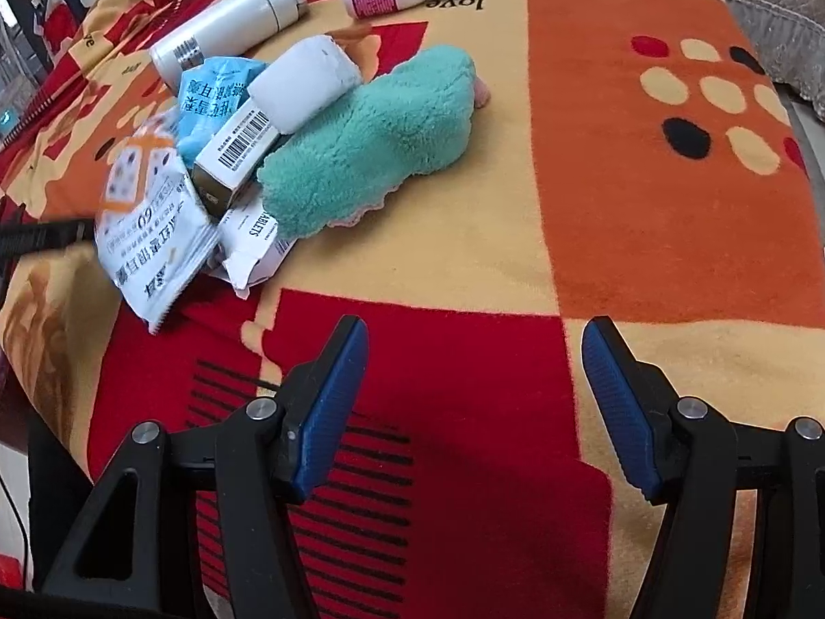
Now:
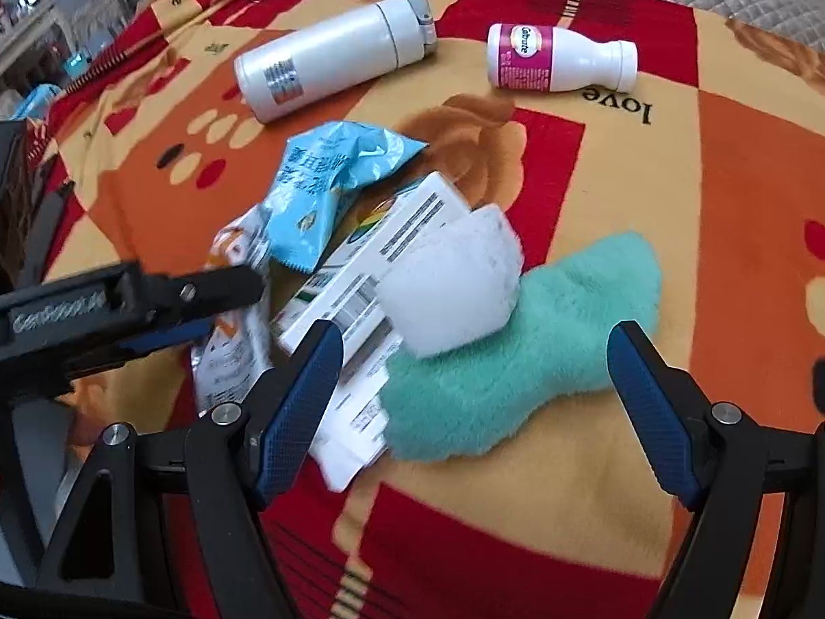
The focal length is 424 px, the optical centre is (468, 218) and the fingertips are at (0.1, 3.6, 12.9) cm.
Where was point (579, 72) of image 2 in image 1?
out of view
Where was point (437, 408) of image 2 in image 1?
[298, 167]
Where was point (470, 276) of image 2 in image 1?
[307, 62]
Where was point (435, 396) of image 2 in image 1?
[295, 158]
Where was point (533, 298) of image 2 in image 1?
[365, 88]
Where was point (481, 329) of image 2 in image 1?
[322, 97]
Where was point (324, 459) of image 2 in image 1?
[230, 270]
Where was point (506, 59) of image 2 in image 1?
out of view
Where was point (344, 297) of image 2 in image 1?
[237, 133]
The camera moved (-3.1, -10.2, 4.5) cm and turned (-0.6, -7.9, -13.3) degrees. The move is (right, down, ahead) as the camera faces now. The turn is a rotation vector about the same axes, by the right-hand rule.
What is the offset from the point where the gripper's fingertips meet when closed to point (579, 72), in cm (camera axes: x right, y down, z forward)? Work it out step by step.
In image 1: out of view, so can't triangulate
Depth by eye ≈ 28.3 cm
Right of the camera ≈ 7.9 cm
Down from the camera ≈ -10.4 cm
From the fingertips = (right, down, depth) - fingertips = (7.9, -10.4, 28.3) - (0.1, 3.6, 12.9) = (7.8, -14.0, 15.4) cm
Would closing now pinch that exact spot? no
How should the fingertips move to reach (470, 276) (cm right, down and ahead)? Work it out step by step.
In image 1: (307, 62)
Lens distortion: too large to triangulate
Depth by eye ≈ 13.1 cm
Right of the camera = (x - centre x) * depth / focal length = (470 - 468) * 13.1 / 424 = 0.1 cm
Down from the camera = (y - centre y) * depth / focal length = (276 - 218) * 13.1 / 424 = 1.8 cm
From the fingertips = (right, down, depth) - fingertips = (0.1, 1.8, 13.1) - (0.1, 3.6, 12.9) = (0.0, -1.8, 0.2) cm
Would closing now pinch that exact spot? maybe
